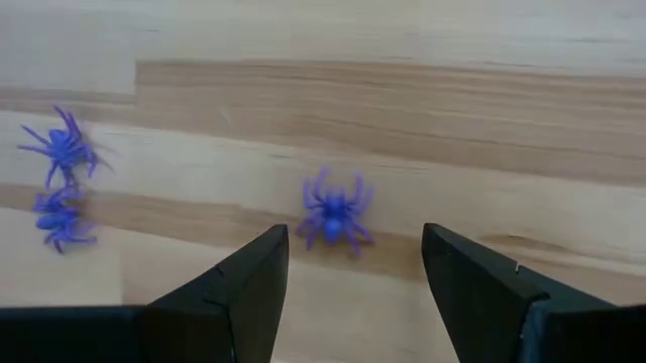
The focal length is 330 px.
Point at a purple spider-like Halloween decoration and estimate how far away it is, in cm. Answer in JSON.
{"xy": [59, 221], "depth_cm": 14.5}
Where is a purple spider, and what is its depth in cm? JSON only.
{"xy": [337, 211], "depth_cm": 12.3}
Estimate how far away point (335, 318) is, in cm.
12.9
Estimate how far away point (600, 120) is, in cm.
10.4
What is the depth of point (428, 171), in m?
0.116
